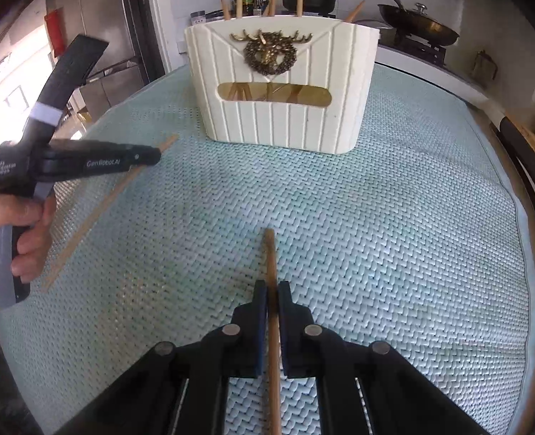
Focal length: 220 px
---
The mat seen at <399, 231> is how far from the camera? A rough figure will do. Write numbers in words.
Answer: Fifteen centimetres
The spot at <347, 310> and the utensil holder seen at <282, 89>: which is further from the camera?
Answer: The utensil holder seen at <282, 89>
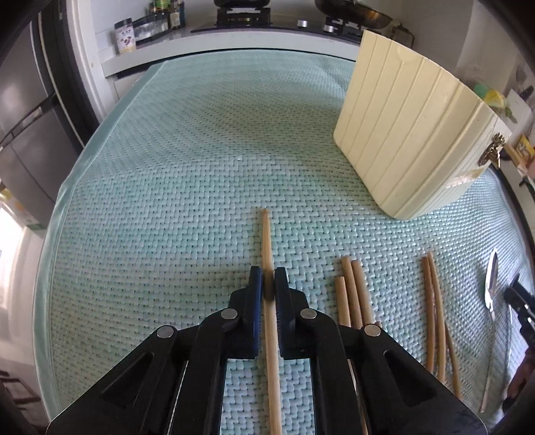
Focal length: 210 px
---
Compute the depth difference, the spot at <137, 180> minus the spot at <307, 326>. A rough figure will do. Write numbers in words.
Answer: Nine centimetres
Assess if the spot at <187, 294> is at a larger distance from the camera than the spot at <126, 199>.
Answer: Nope
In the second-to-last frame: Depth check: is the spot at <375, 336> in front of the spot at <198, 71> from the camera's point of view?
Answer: Yep
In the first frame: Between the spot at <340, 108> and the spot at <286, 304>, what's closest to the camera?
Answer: The spot at <286, 304>
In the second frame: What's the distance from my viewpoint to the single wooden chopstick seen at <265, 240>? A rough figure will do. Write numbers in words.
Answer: Fourteen centimetres
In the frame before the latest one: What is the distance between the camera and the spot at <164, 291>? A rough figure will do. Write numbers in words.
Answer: Thirteen centimetres
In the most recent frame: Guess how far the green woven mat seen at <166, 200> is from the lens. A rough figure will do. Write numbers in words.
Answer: Fifteen centimetres
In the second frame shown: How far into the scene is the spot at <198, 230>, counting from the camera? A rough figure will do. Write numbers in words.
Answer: Fourteen centimetres
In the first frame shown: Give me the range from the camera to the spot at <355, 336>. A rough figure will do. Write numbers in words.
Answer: Eleven centimetres
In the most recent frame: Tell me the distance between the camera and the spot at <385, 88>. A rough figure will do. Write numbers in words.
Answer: Eleven centimetres
